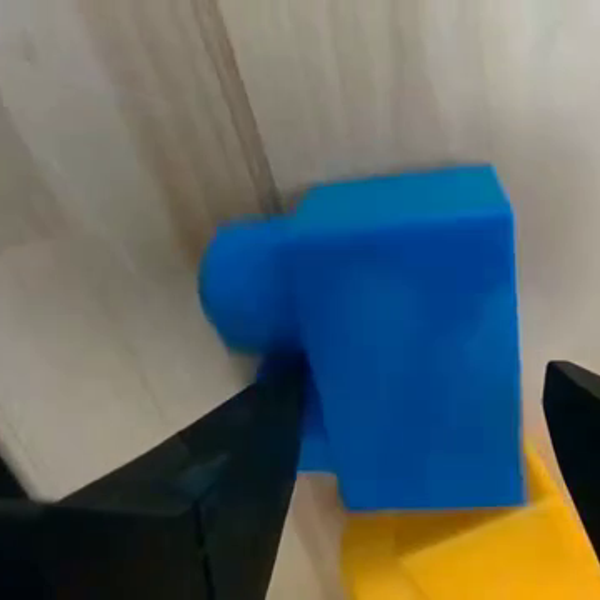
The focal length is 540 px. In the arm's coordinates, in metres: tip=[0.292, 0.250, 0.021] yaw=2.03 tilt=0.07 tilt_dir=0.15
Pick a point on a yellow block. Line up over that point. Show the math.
Yellow block: at (462, 550)
Spot straight below the gripper: (427, 392)
Gap right in the picture ≈ 0.009 m
Gap up in the picture ≈ -0.040 m
Picture right, in the arm's axes = (cos(yaw), sin(yaw)) = (cos(2.03), sin(2.03)) = (-0.443, 0.896)
Picture up, in the arm's axes = (-sin(yaw), cos(yaw)) = (-0.896, -0.443)
Move = gap right · picture right + gap up · picture up = 0.009 · (-0.443, 0.896) + (-0.040) · (-0.896, -0.443) = (0.032, 0.026) m
New position = tip + move = (0.292, 0.250) + (0.032, 0.026) = (0.324, 0.276) m
Distance to move = √(0.032² + 0.026²) = 0.041 m
Lined up before moving (within 0.02 m)? 0.041 ≥ 0.02, so no
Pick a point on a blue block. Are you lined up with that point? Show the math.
Blue block: at (402, 334)
Spot straight below the gripper: (427, 392)
Gap right in the picture ≈ -0.005 m
Gap up in the picture ≈ 0.018 m
Picture right, in the arm's axes = (cos(yaw), sin(yaw)) = (cos(2.03), sin(2.03)) = (-0.443, 0.896)
Picture up, in the arm's axes = (-sin(yaw), cos(yaw)) = (-0.896, -0.443)
Move = gap right · picture right + gap up · picture up = -0.005 · (-0.443, 0.896) + 0.018 · (-0.896, -0.443) = (-0.014, -0.012) m
New position = tip + move = (0.292, 0.250) + (-0.014, -0.012) = (0.278, 0.238) m
Distance to move = √((-0.014)² + (-0.012)²) = 0.018 m
Lined up (within 0.02 m)? 0.018 < 0.02, so yes
